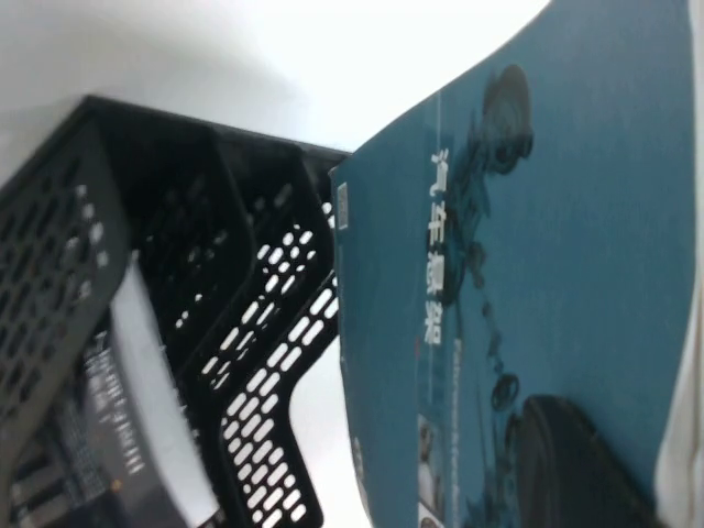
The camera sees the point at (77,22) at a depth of 36.6 cm.
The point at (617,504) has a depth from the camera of 7.7 cm.
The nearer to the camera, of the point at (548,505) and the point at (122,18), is the point at (548,505).
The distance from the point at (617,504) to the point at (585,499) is 0.3 cm.
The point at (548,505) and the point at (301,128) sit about 46.8 cm from each other.
